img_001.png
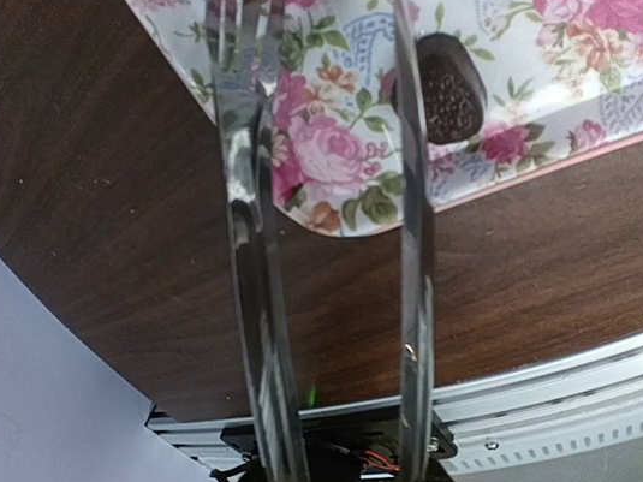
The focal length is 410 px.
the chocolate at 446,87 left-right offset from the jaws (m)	0.028 right
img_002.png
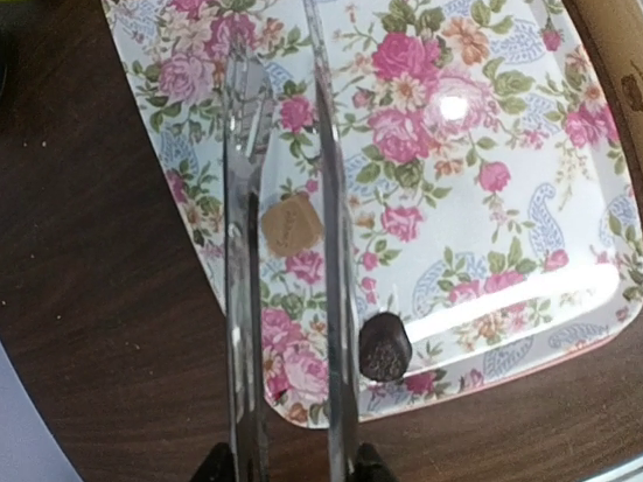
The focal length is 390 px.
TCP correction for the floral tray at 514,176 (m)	0.102 right; 0.054 up
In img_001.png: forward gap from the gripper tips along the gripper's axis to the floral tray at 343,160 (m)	0.085
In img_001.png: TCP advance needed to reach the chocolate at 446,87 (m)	0.054
